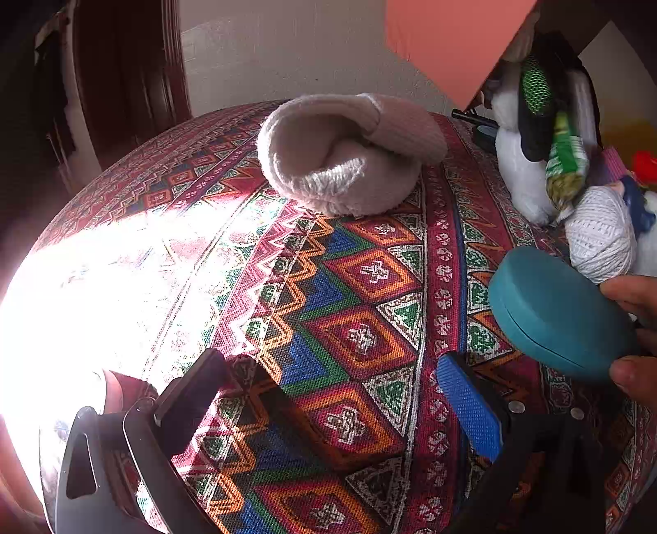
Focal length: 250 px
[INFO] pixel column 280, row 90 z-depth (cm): 58
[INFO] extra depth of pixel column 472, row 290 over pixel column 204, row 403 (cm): 5
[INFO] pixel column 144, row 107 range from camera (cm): 98
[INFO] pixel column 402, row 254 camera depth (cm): 15
